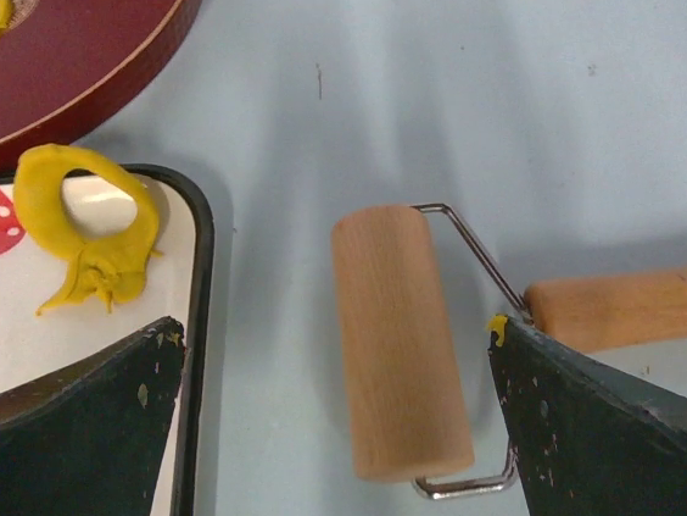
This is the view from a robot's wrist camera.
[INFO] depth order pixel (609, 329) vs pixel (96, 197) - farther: pixel (96, 197)
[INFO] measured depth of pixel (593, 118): 252 millimeters
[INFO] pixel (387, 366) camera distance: 170 millimeters
